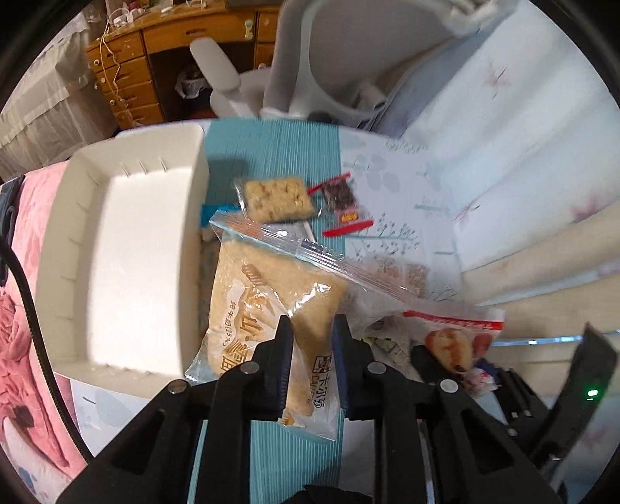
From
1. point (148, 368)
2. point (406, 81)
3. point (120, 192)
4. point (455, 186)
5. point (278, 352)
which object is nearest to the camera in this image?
point (278, 352)

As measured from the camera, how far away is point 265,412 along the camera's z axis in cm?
6.5

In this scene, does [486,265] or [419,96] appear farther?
[419,96]

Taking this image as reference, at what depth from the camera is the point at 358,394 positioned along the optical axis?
6.9 centimetres

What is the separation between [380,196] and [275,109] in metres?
0.31

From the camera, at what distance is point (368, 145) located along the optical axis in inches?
15.30

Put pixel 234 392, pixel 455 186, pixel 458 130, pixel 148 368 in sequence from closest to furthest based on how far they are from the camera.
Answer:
pixel 234 392 < pixel 148 368 < pixel 458 130 < pixel 455 186

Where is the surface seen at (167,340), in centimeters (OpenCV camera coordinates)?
(-17.7, 9.8, 25.3)

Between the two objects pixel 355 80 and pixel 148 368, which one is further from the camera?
pixel 355 80

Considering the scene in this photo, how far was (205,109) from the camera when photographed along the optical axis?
1128 mm

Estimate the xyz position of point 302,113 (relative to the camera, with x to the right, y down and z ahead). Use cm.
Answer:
(-1.2, -32.9, 45.1)

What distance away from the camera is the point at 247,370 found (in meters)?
0.07

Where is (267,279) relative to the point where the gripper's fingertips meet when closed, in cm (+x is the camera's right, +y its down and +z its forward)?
(-2.2, -2.6, 0.0)

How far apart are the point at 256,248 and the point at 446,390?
4.65 inches

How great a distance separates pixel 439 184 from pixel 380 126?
36.2 centimetres

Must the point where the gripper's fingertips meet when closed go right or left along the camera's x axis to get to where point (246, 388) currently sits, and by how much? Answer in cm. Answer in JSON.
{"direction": "left", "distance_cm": 2.0}

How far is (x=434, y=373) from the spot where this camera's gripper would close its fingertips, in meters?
0.10

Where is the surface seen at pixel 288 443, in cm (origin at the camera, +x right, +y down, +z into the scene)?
(-2.6, 23.6, 24.6)

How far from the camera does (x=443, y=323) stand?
154mm

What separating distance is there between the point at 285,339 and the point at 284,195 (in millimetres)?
232

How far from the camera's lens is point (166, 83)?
2.643ft

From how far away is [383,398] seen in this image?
0.06m

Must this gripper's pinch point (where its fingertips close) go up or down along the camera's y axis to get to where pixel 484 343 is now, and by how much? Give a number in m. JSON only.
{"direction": "down", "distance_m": 0.029}

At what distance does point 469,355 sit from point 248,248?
17.2 centimetres

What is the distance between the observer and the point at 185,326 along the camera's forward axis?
0.20m

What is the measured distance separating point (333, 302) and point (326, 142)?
0.34 meters

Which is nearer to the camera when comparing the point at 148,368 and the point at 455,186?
the point at 148,368
